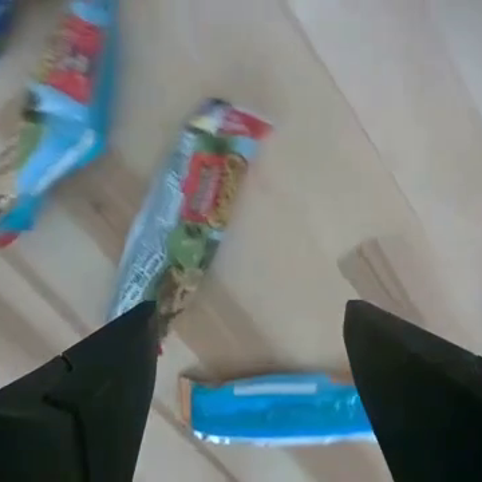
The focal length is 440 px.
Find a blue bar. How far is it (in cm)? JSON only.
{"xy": [277, 409], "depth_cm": 22.8}
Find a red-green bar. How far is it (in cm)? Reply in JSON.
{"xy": [184, 216], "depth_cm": 18.5}
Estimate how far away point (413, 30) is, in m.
0.17
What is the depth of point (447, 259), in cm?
21.1
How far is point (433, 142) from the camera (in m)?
0.19
